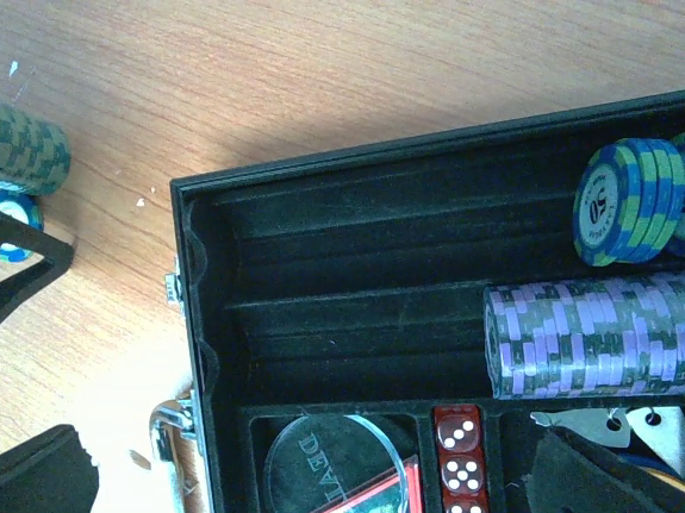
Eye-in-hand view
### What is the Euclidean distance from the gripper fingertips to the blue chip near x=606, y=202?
12.8 centimetres

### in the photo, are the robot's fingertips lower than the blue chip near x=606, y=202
Yep

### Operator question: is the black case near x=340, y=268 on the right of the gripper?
Yep

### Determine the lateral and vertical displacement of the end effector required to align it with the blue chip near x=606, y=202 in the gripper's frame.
Right: 9.7 centimetres / up: 3.0 centimetres

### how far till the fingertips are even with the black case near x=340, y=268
10.9 centimetres

